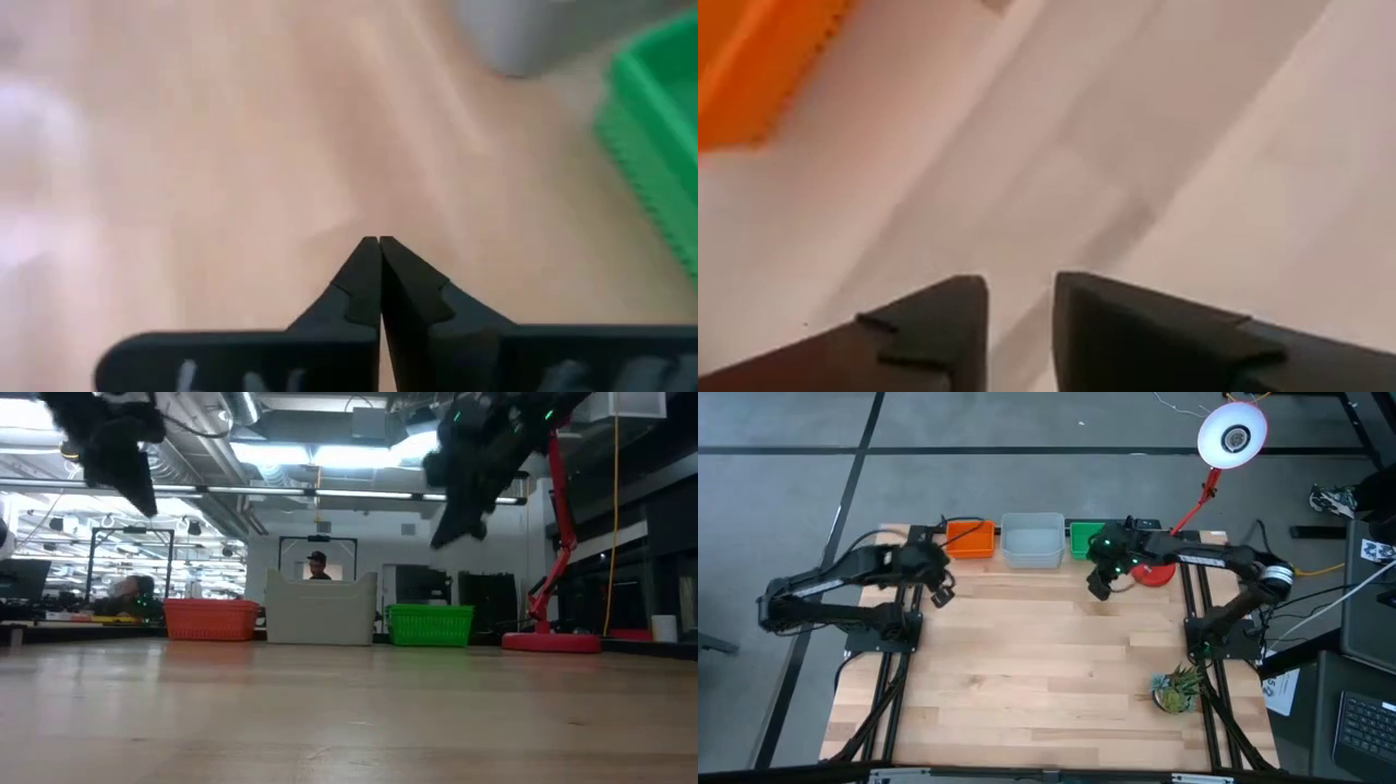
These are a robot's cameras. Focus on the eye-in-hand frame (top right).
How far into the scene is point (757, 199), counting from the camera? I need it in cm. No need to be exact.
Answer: Roughly 32 centimeters from the viewpoint.
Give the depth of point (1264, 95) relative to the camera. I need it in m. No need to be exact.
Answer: Approximately 0.31 meters.
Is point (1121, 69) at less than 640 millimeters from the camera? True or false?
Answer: true
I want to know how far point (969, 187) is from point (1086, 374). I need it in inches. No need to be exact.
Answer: I get 9 inches.
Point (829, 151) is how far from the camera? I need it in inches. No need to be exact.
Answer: 13 inches.
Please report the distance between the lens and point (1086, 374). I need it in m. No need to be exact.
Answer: I'd estimate 0.09 meters.
